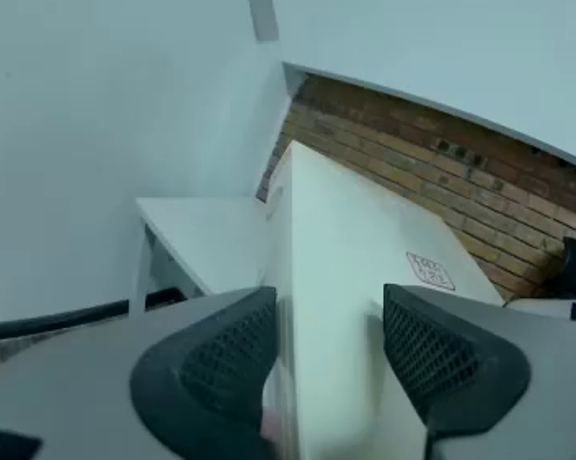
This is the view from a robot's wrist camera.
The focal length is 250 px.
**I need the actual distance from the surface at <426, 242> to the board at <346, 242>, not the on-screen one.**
Around 9.1 centimeters

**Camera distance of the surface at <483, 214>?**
Around 73.9 centimeters

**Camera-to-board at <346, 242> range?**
Around 13.1 centimeters

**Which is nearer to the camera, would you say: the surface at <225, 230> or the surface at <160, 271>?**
The surface at <225, 230>

